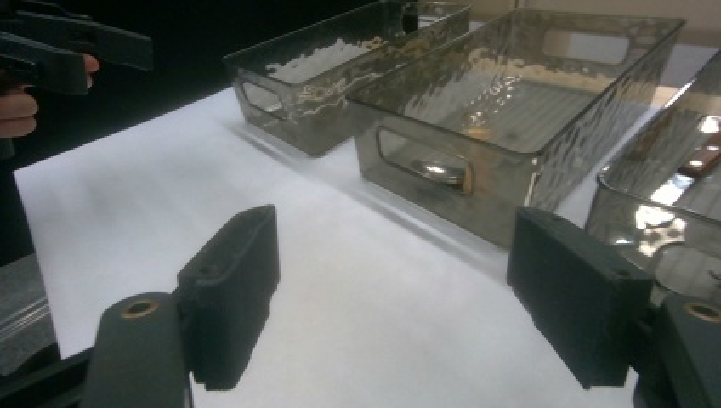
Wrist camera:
1. Which sits closer to the camera, the spot at pixel <405, 368> or the spot at pixel <237, 153>, in this frame?
The spot at pixel <405, 368>.
2. Which sits closer to the camera, the spot at pixel <174, 135> or the spot at pixel <424, 225>, in this frame?
The spot at pixel <424, 225>.
3. Which sits closer to the camera, the spot at pixel <403, 390> or the spot at pixel <551, 79>, in this frame?
The spot at pixel <403, 390>.
4. What's the z-distance of the spot at pixel <505, 174> from the camera? Roughly is fine.
21 cm.
5. Can you measure the spot at pixel <551, 79> to the spot at pixel <424, 225>? Roughly is fine.
27 cm.
6. Estimate the real-world distance between the spot at pixel <505, 174> and the spot at pixel <174, 135>. Roughly is fine.
40 cm.
7. Can you estimate how far the spot at pixel <403, 390> is from the spot at pixel <405, 368>? Roughly is fine.
1 cm.
